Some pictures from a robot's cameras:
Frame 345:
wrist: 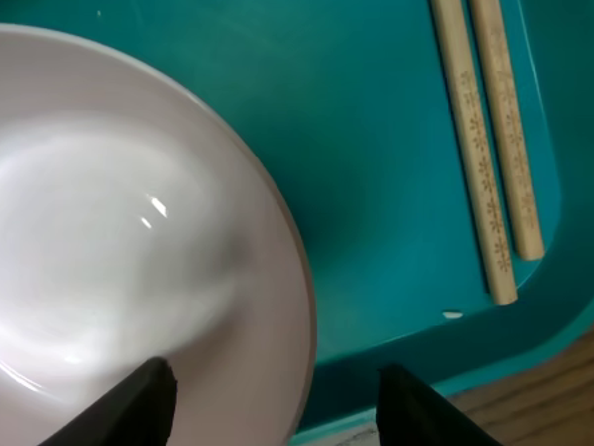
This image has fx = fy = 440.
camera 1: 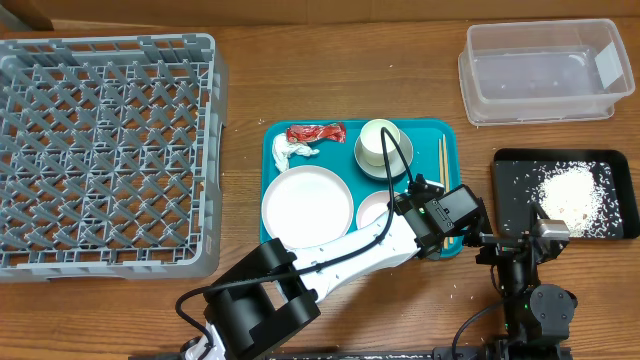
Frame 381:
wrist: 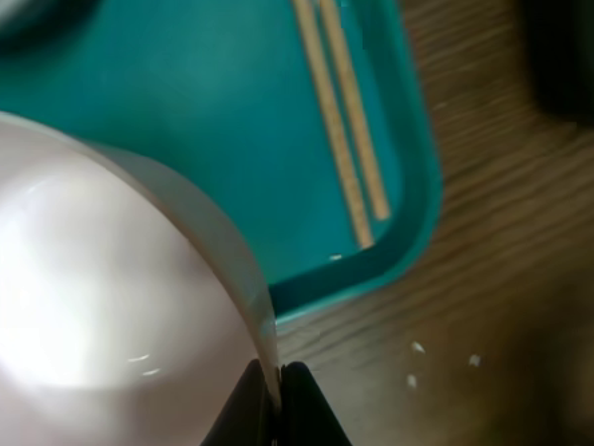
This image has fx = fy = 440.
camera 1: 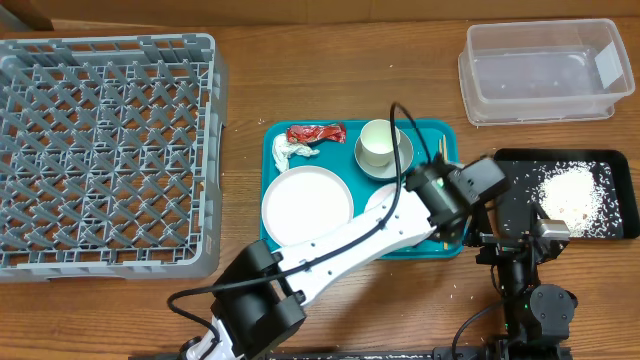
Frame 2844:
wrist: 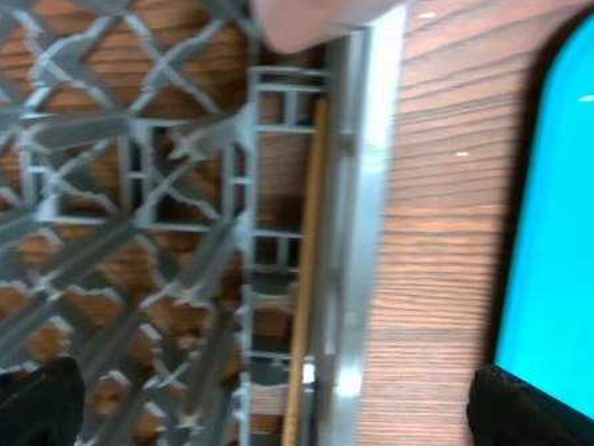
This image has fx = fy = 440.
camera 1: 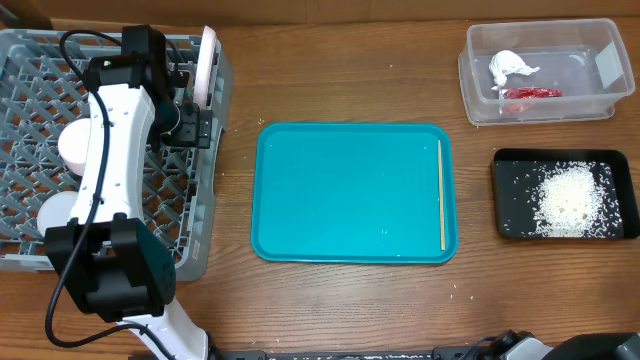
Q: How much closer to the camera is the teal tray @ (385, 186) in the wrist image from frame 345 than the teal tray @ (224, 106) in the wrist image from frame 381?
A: 0.064 m
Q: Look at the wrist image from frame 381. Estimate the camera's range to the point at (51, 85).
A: 0.188 m
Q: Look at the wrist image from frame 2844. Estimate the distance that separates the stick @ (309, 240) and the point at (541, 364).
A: 0.162 m
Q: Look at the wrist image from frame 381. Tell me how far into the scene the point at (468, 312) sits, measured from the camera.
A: 0.243 m
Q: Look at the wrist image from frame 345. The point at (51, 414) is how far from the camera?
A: 0.127 m
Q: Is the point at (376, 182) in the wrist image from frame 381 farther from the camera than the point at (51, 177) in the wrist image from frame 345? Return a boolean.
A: True
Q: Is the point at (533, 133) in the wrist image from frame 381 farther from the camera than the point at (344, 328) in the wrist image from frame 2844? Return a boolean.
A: True
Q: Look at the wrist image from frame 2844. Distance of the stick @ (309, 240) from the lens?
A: 0.212 m
